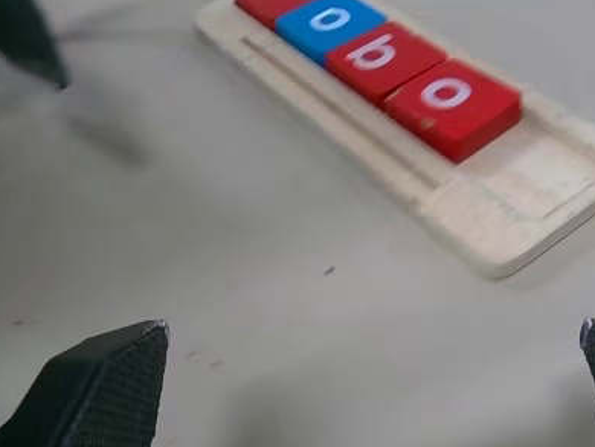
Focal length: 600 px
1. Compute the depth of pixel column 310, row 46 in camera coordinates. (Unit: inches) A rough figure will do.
8 inches
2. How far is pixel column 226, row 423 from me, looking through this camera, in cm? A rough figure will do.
13 centimetres
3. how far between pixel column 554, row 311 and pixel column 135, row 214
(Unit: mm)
121 millimetres
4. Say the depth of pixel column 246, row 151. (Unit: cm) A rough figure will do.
20 centimetres
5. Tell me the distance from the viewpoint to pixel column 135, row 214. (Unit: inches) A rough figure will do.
7 inches
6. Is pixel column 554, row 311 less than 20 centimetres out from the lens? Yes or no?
yes
